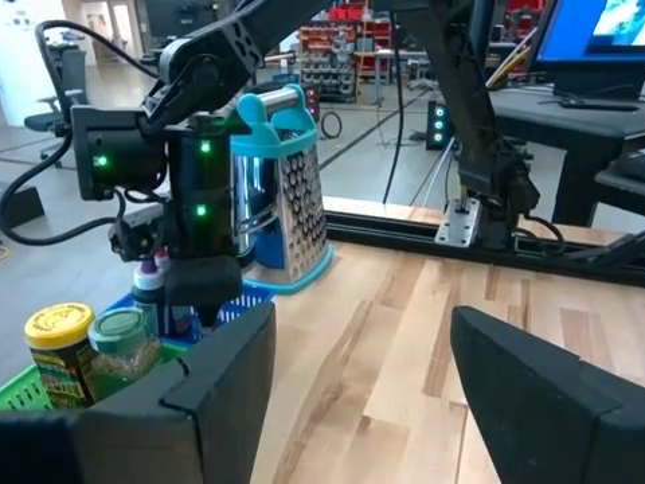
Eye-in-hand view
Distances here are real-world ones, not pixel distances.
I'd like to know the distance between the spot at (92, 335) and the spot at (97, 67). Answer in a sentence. Between the spot at (92, 335) and the spot at (97, 67), the distance is 5.92 m.
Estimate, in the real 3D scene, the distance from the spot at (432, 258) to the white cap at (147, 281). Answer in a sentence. The distance of the spot at (432, 258) from the white cap at (147, 281) is about 0.40 m.
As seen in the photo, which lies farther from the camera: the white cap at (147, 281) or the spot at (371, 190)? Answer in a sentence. Checking the white cap at (147, 281) against the spot at (371, 190), the farther from the camera turns out to be the spot at (371, 190).
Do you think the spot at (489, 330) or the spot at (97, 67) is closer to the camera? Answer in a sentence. Between the spot at (489, 330) and the spot at (97, 67), the one that comes first in depth is the spot at (489, 330).
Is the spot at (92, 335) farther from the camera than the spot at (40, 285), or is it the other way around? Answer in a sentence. Of the spot at (92, 335) and the spot at (40, 285), the one farther from the camera is the spot at (40, 285).
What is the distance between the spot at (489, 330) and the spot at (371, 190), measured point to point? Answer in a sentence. The 3D distance between the spot at (489, 330) and the spot at (371, 190) comes to 3.22 m.
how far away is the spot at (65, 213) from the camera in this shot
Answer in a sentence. From where the picture was taken, the spot at (65, 213) is about 3.10 m away.
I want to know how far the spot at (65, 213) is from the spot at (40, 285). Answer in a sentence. A string stretched from the spot at (65, 213) to the spot at (40, 285) would measure 1.04 m.
